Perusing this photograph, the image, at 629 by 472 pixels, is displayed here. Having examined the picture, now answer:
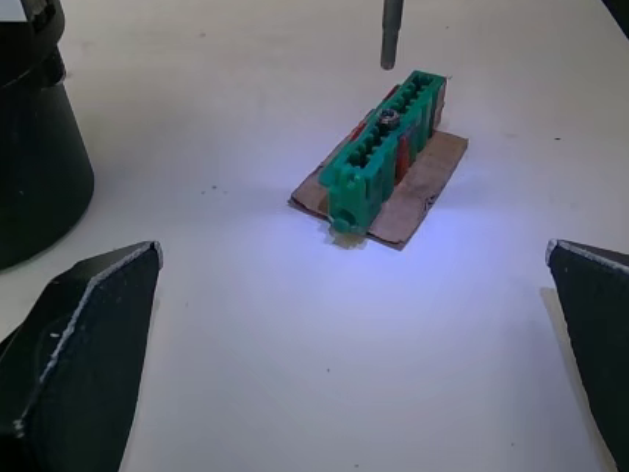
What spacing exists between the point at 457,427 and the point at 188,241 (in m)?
0.065

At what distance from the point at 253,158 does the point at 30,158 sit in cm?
5.2

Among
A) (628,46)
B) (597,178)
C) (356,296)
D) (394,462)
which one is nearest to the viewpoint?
(394,462)

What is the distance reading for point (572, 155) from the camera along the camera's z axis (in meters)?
0.142

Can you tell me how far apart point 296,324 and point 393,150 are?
0.139 ft

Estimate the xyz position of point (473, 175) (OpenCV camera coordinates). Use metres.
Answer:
(0.038, -0.014, 0.137)

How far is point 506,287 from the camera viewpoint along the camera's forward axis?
4.45 inches

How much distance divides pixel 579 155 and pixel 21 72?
0.405 feet

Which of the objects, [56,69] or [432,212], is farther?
[432,212]

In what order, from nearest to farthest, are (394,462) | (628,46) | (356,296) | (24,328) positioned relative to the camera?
(24,328)
(394,462)
(356,296)
(628,46)

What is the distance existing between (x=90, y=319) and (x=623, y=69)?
0.542ft

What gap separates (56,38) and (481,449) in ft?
0.329

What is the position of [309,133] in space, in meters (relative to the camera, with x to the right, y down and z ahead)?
(-0.001, -0.027, 0.150)

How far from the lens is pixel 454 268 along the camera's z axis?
0.384ft

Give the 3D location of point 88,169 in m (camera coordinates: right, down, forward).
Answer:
(-0.051, -0.015, 0.130)

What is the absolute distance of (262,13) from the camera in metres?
0.200

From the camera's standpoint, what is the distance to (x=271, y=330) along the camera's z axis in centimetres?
10.8

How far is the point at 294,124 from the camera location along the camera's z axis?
0.153m

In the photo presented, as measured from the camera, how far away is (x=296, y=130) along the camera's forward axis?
0.494 ft

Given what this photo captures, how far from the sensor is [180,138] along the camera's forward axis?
0.487 feet

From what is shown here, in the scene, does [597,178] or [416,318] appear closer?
[416,318]

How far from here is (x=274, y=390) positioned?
99 millimetres

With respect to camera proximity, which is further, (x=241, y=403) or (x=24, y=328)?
(x=241, y=403)
